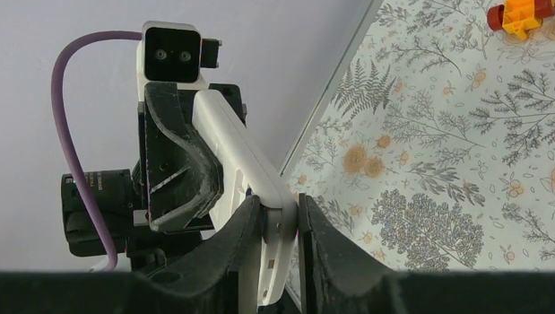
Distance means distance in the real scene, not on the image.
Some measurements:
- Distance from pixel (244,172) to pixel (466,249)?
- Around 13.6 inches.
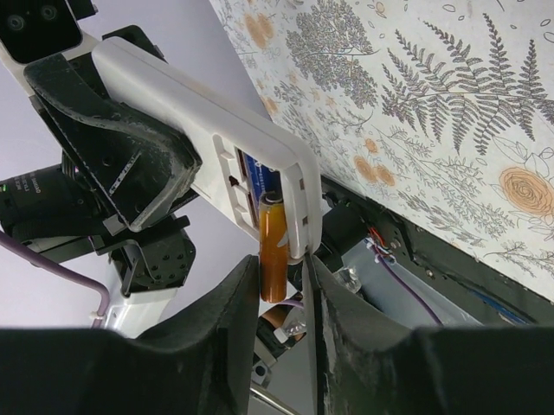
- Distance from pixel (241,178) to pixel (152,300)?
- Around 10.7 inches.
